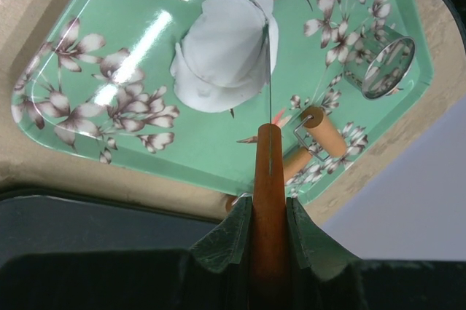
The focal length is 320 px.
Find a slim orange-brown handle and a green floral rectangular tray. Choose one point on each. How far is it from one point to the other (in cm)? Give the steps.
Slim orange-brown handle: at (270, 295), depth ≈ 9.3 cm
Green floral rectangular tray: at (119, 122), depth ≈ 26.9 cm
Difference in the image plane ≈ 14.7 cm
Depth difference = 26.9 - 9.3 = 17.6 cm
Straight-line distance = √(difference in the image plane² + depth difference²) = √(14.7² + 17.6²) = 22.9 cm
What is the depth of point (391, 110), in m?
0.514
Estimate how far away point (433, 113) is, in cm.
63.3
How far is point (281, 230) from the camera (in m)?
0.112
